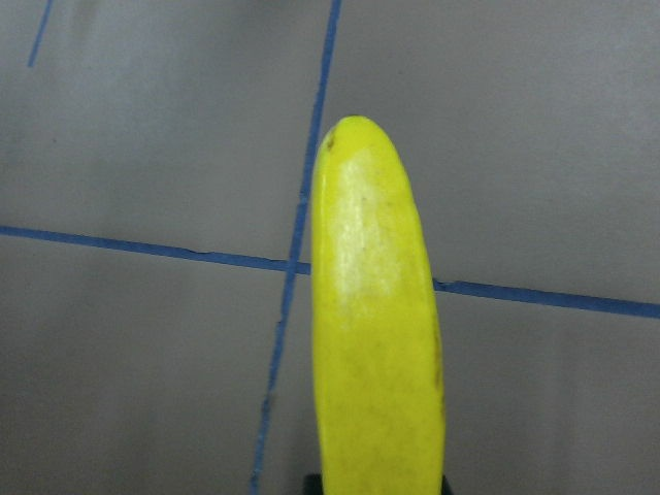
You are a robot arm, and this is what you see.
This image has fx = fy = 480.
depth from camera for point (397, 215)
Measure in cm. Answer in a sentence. Point (397, 215) sits 13.4 centimeters from the camera.
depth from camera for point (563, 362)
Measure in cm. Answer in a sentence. Point (563, 362) sits 33.8 centimeters from the camera.
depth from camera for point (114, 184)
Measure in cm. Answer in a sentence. Point (114, 184) sits 50.5 centimeters from the camera.
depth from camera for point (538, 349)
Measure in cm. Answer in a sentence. Point (538, 349) sits 34.4 centimeters from the camera.
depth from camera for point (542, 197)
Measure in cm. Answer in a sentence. Point (542, 197) sits 36.7 centimeters from the camera.
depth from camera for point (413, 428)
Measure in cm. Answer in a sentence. Point (413, 428) sits 12.0 centimeters from the camera.
